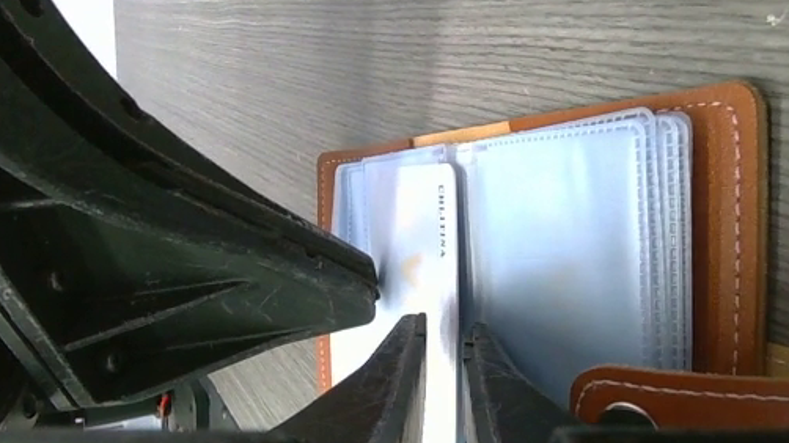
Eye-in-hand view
> So in this frame, is the gripper off to the right or the left of the white credit card at (400, 219)?
right
> Is the brown card holder at (742, 384) to the right of the gripper? Write 1 for yes and 0 for no.
1
> depth check: moving the white credit card at (400, 219) to the brown card holder at (742, 384), does it go closer to the camera or farther from it?
closer
